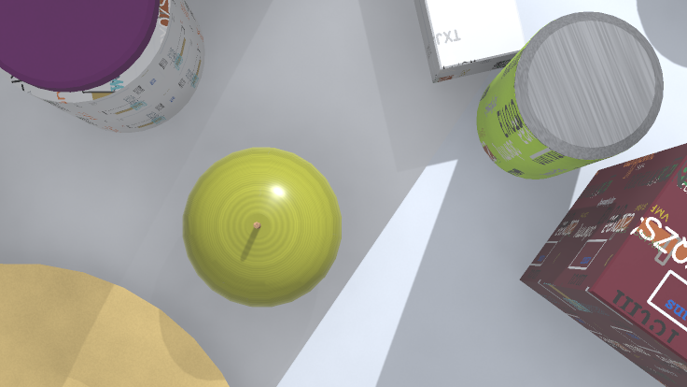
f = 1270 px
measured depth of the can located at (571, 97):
44.9 centimeters
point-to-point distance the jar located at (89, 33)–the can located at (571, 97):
17.0 centimeters
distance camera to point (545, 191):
58.2 centimeters
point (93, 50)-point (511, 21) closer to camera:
point (93, 50)
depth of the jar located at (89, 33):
43.8 centimeters
